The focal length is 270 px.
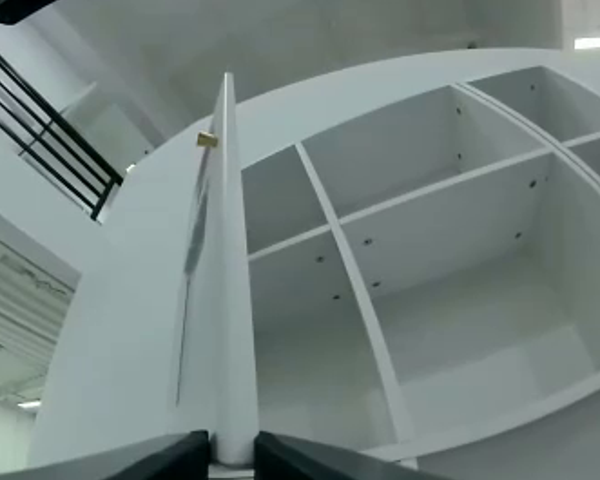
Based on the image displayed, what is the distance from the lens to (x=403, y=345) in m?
0.526

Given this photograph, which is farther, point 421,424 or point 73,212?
point 73,212

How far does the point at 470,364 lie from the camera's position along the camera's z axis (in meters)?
0.458

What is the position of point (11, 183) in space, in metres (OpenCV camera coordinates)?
(-1.622, -0.435, 1.063)

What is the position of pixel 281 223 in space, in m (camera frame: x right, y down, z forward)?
(-0.052, -0.049, 0.820)

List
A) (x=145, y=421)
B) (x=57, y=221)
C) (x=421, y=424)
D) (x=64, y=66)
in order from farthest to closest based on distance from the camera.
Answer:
(x=64, y=66), (x=57, y=221), (x=145, y=421), (x=421, y=424)

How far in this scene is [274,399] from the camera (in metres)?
0.505

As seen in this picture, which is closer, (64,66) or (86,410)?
(86,410)

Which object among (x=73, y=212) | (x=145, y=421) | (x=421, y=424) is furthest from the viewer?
(x=73, y=212)

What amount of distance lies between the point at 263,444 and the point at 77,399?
1.115 m

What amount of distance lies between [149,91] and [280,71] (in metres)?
1.924

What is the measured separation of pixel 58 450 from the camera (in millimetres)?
535

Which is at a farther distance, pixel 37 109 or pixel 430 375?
pixel 37 109

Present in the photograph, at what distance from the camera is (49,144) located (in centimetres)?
171.8

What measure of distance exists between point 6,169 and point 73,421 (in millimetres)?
1514

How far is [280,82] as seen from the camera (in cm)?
405.5

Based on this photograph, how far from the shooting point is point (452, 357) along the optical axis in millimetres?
479

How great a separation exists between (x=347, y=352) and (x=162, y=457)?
514 mm

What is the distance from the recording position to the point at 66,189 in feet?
5.671

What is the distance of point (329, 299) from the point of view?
573 mm

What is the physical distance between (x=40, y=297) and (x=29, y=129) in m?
1.464

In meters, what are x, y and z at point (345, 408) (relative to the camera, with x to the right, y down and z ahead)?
(0.098, 0.306, 0.456)

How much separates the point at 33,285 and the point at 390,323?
2.558 m
